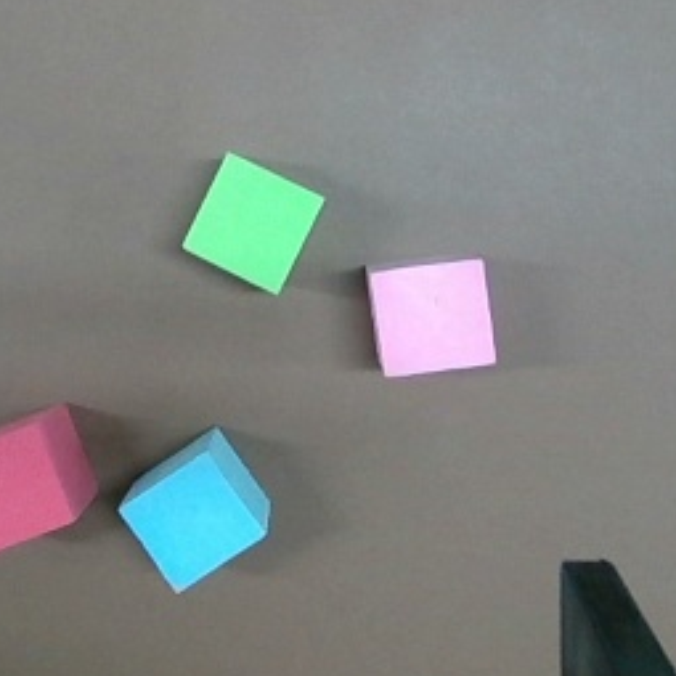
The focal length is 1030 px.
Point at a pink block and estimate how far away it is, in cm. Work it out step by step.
Position in the image: (19, 481)
Edges: (1, 428), (41, 535)
Size in the image = sqrt((41 - 1)^2 + (535 - 428)^2) = 114 px
True size ≈ 6.3 cm
Distance from the camera = focal length * true size / size in the image = 1030 * 6.3 / 114 = 56.9 cm
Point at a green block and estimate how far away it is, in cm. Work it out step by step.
Position in the image: (255, 216)
Edges: (228, 272), (277, 175)
Size in the image = sqrt((277 - 228)^2 + (272 - 175)^2) = 109 px
True size ≈ 6.0 cm
Distance from the camera = focal length * true size / size in the image = 1030 * 6.0 / 109 = 56.7 cm
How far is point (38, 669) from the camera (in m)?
0.628
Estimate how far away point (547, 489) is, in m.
0.624
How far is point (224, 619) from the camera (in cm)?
62.7
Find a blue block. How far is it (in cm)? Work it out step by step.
Position in the image: (197, 507)
Edges: (144, 545), (250, 475)
Size in the image = sqrt((250 - 144)^2 + (545 - 475)^2) = 127 px
True size ≈ 7.0 cm
Distance from the camera = focal length * true size / size in the image = 1030 * 7.0 / 127 = 56.8 cm
